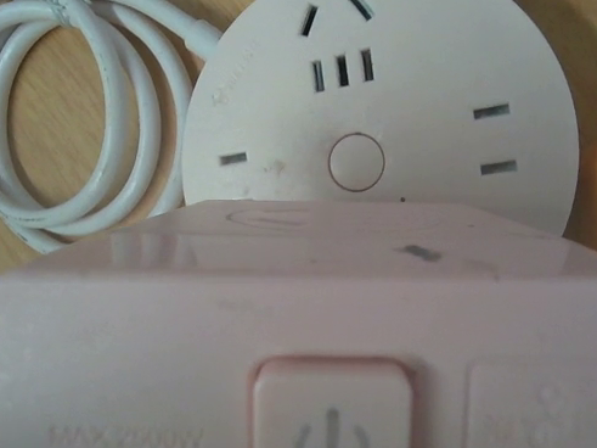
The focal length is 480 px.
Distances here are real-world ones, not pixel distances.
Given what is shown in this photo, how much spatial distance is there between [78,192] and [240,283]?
17.1 centimetres

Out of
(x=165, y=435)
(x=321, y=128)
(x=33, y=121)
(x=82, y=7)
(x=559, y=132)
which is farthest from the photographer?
(x=33, y=121)

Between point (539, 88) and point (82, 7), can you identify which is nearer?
point (539, 88)

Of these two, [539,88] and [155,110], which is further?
[155,110]

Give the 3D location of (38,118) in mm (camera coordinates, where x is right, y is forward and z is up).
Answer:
(-102, 193, 41)

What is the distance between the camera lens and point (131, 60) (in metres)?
0.164

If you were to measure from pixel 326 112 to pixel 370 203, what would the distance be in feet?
0.088

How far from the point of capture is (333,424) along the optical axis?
0.036 meters

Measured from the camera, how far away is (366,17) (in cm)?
11.3

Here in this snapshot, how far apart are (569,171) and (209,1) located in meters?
0.124

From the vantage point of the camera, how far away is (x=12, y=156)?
19.9cm

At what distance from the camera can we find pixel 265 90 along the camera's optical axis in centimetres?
12.5

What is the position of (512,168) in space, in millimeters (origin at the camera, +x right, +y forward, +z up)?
(48, 103, 12)

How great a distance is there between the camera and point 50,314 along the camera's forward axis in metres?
0.039

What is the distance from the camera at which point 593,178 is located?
10.0cm

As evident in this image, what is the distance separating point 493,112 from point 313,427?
90 millimetres

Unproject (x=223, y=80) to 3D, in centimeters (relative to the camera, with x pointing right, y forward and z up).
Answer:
(-2.0, 12.9, 3.8)

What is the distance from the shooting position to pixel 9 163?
0.196 meters

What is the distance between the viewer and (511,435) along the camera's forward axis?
0.118 ft

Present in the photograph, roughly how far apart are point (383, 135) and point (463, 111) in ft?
0.063

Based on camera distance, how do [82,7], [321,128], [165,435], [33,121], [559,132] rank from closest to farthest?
[165,435], [559,132], [321,128], [82,7], [33,121]

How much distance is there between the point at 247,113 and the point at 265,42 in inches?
0.74
